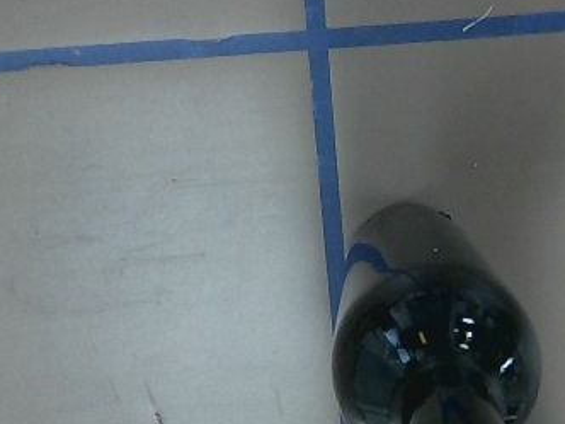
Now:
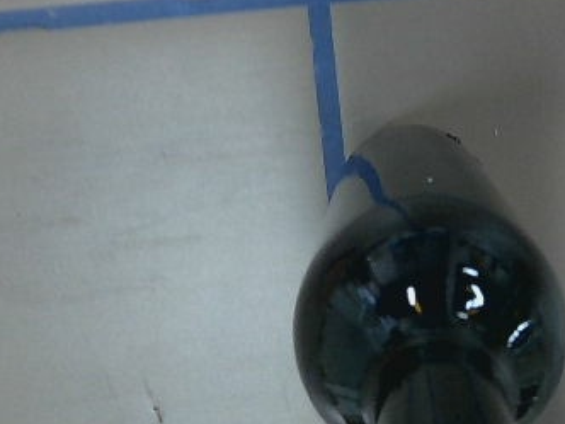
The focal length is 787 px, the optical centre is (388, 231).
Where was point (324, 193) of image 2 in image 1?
[318, 217]
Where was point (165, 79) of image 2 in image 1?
[178, 112]
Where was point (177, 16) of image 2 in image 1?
[191, 56]
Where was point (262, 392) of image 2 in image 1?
[257, 401]
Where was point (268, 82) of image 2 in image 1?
[271, 117]
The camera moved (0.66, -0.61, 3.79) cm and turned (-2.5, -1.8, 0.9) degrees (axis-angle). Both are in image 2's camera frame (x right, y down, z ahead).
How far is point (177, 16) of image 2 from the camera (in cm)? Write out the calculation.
Same point in image 1: (191, 56)
Lens distortion: small
Corrected for the turn = (191, 56) rotated by (2.5, 1.8, -0.9) degrees = (212, 24)
Shift in x = 212 − 177 = 35 px
Pixels from centre = 212 − 388 = -176 px
Depth = (focal length × move right − pixels from centre × move ahead) / shift = (787 × 0.66 − (-176) × 3.79) / 35 = (519.42 − (-667.04)) / 35 = 1186.46 / 35 = 33.9 cm
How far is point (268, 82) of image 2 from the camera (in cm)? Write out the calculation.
Same point in image 1: (271, 117)
Lens distortion: small
Corrected for the turn = (271, 117) rotated by (2.5, 1.8, -0.9) degrees = (293, 84)
Shift in x = 293 − 268 = 25 px
Pixels from centre = 293 − 388 = -95 px
Depth = (focal length × move right − pixels from centre × move ahead) / shift = (787 × 0.66 − (-95) × 3.79) / 25 = (519.42 − (-360.05)) / 25 = 879.47 / 25 = 35.2 cm
